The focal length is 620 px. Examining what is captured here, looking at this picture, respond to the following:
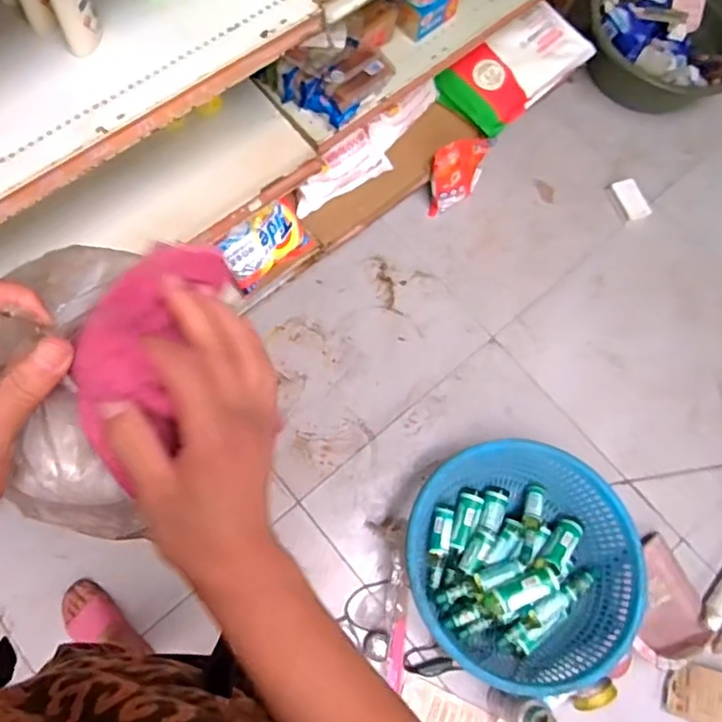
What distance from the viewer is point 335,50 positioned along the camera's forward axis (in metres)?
1.037

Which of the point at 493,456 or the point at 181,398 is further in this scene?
the point at 493,456

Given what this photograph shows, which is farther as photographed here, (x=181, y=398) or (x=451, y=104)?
(x=451, y=104)

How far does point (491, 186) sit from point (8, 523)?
4.298 feet

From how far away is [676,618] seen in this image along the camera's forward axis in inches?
50.97

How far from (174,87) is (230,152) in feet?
1.060

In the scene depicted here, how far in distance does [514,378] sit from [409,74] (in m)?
0.692

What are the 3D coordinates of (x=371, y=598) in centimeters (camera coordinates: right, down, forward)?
(1.8, 47.6, 125.5)

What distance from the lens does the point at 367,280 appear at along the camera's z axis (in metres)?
1.440

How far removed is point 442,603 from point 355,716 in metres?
0.963

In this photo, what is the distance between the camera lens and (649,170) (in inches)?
63.30

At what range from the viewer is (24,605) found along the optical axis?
1.143 metres

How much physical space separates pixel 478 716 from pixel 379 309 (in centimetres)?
85.0

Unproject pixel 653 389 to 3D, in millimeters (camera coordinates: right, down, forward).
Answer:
(667, 64, 1468)

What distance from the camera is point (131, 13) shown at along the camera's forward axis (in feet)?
2.491

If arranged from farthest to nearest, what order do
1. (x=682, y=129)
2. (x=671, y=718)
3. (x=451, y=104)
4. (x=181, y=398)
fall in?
1. (x=682, y=129)
2. (x=451, y=104)
3. (x=671, y=718)
4. (x=181, y=398)

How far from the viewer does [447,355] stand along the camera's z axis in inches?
55.97

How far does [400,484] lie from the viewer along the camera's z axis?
1338mm

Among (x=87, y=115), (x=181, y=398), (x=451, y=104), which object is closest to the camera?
(x=181, y=398)

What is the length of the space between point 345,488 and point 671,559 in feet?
2.271

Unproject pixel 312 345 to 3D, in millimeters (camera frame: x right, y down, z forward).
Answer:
(-112, -36, 1394)

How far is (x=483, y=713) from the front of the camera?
1223 millimetres

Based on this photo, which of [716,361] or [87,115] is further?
[716,361]
